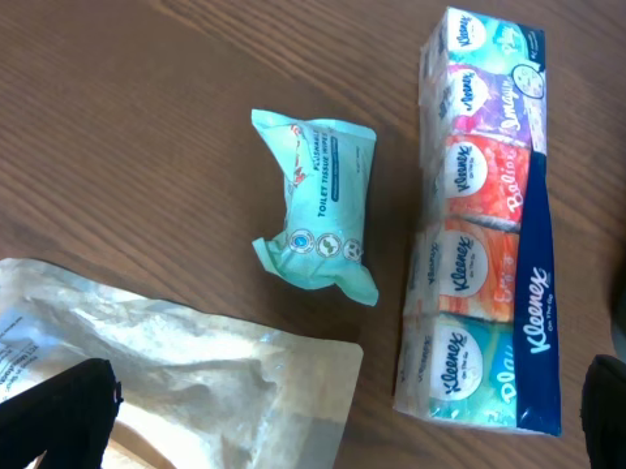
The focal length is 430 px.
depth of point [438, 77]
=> 0.28 m
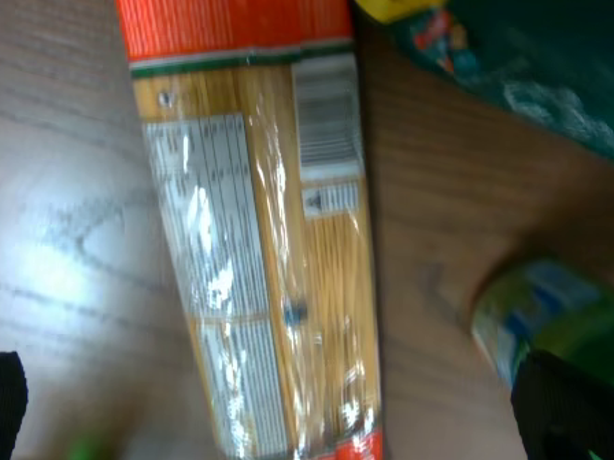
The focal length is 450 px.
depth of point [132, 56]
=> 0.15 m
